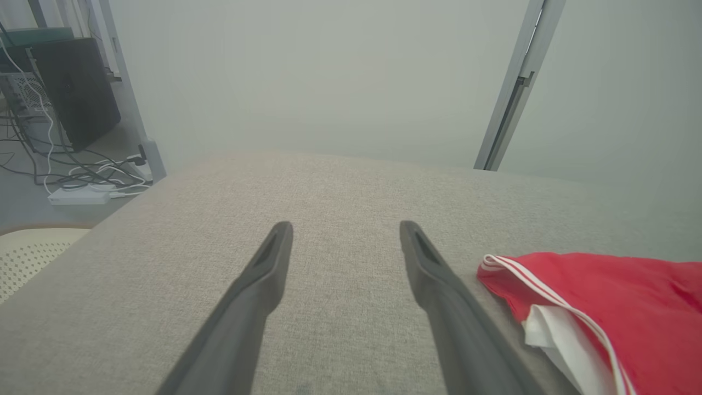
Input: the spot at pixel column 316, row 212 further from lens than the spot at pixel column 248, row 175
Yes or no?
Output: no
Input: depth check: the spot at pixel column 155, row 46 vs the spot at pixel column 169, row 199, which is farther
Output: the spot at pixel column 155, row 46
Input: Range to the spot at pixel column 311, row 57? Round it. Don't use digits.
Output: sixty-five centimetres
